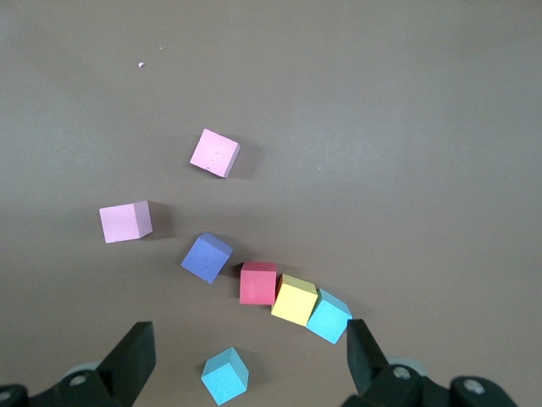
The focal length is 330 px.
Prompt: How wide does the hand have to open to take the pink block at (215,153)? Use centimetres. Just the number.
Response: 6

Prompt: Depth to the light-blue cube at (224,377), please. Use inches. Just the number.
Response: 23

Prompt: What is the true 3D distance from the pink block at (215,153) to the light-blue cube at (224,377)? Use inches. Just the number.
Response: 15

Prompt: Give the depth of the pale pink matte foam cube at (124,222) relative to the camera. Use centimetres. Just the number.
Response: 54

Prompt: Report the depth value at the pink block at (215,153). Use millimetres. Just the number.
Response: 535

